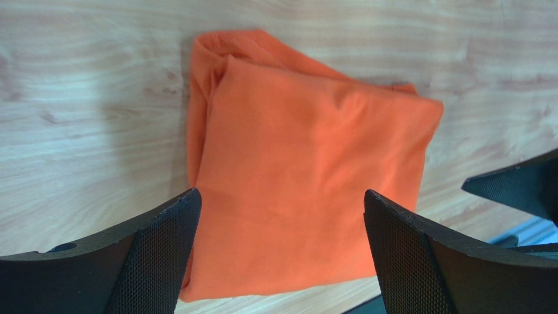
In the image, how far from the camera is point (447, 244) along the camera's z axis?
0.079 metres

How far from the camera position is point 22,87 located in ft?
0.539

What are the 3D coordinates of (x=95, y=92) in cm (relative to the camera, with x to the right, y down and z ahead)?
(-12.1, -4.4, 18.1)

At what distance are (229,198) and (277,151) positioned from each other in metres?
0.050

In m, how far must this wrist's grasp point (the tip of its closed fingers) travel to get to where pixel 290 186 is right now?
0.082

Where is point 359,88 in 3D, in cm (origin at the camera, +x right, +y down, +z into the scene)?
(6.6, -6.1, 24.3)

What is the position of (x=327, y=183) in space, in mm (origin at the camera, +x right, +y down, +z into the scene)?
(39, 21, 248)

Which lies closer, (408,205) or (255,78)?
(255,78)

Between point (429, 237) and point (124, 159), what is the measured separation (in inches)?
7.59

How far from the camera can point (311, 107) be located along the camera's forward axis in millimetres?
218

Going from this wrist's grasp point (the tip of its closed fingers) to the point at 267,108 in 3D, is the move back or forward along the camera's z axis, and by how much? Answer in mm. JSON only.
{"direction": "forward", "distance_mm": 57}

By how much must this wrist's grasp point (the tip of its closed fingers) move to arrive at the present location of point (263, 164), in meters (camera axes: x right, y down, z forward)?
(-0.014, -0.016, 0.066)

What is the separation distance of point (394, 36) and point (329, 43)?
0.082 meters

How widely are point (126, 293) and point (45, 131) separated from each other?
0.149 m

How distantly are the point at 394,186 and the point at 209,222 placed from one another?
18.8cm

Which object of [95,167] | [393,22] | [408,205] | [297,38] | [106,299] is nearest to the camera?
[106,299]

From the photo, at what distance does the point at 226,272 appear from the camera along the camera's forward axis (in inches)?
8.22

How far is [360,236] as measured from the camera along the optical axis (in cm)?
27.4

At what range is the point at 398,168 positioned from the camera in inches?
11.22

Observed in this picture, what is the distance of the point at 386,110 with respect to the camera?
0.831 ft

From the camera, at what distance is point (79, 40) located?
0.172 meters

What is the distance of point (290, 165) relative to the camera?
226mm

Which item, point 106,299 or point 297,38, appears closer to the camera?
point 106,299

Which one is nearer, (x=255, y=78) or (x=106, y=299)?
(x=106, y=299)

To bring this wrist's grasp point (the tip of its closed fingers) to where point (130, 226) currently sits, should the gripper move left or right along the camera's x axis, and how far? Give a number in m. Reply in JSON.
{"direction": "left", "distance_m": 0.051}

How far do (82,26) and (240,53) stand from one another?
3.88 inches

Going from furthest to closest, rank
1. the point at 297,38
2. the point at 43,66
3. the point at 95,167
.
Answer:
the point at 297,38
the point at 95,167
the point at 43,66
